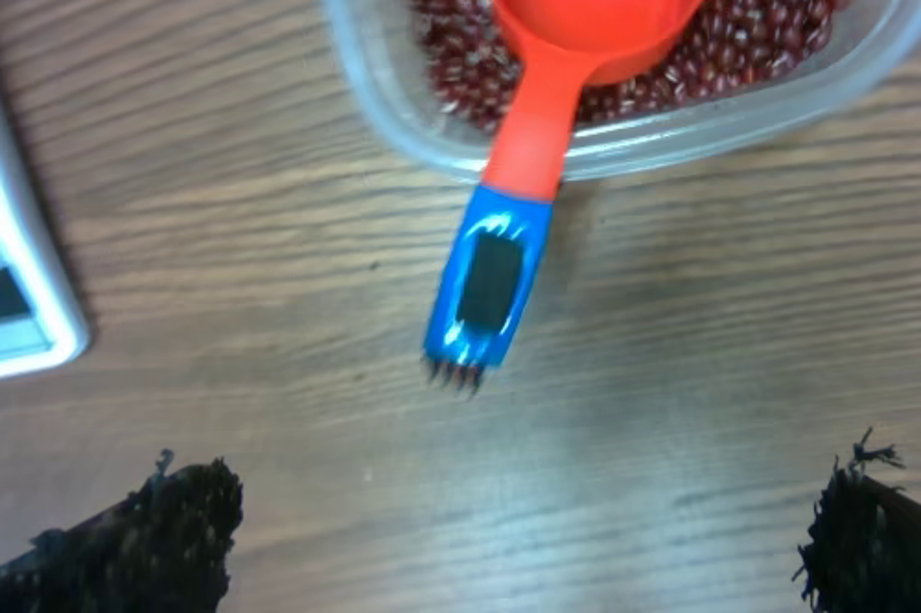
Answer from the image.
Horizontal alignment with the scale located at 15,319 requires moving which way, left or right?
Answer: left
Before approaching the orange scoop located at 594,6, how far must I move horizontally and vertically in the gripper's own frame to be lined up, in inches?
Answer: right 0.7in, then up 2.8in
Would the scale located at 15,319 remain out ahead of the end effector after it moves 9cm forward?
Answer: yes
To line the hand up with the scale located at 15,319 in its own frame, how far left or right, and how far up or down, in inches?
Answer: left 9.1in, then down 2.1in
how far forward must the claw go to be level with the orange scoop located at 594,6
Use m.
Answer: roughly 0.140m
